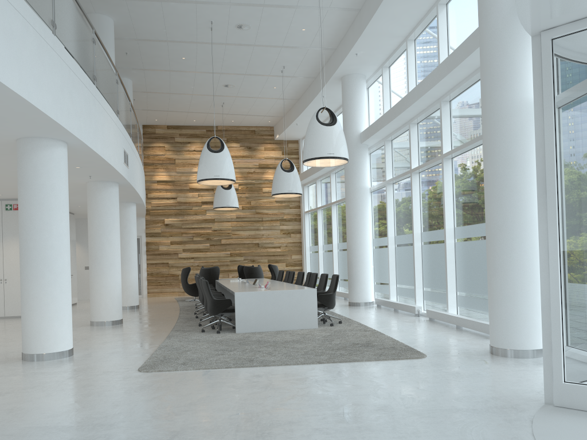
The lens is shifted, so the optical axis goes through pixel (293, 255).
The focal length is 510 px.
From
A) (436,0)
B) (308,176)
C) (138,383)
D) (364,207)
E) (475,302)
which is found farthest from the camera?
(308,176)

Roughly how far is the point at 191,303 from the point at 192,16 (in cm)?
836

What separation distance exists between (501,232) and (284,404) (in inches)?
141

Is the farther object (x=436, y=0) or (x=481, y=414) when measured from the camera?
(x=436, y=0)

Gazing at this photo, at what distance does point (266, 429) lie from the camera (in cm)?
388

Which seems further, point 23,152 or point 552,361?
point 23,152

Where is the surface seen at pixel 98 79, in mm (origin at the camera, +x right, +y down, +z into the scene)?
(-3306, -2989, 8637)

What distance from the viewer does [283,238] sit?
20.6 metres

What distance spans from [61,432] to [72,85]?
4941 mm

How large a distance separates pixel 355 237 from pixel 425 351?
6835 mm

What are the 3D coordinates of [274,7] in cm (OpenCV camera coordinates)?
(-41, -531, 1089)

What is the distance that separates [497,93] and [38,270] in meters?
6.48

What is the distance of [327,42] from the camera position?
12747 mm

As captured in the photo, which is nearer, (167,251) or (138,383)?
(138,383)

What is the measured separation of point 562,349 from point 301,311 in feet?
18.0

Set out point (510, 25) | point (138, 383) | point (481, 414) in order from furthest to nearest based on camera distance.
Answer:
point (510, 25)
point (138, 383)
point (481, 414)

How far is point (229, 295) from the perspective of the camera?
15.4 metres

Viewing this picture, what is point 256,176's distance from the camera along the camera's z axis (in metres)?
20.4

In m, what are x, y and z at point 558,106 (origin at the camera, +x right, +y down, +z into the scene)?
(2.18, -1.23, 4.19)

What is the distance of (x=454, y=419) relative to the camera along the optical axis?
3.98 m

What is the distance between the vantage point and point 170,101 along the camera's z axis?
55.6ft

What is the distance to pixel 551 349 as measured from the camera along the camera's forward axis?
4.27 m

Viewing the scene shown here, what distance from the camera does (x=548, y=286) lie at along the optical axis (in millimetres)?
4275
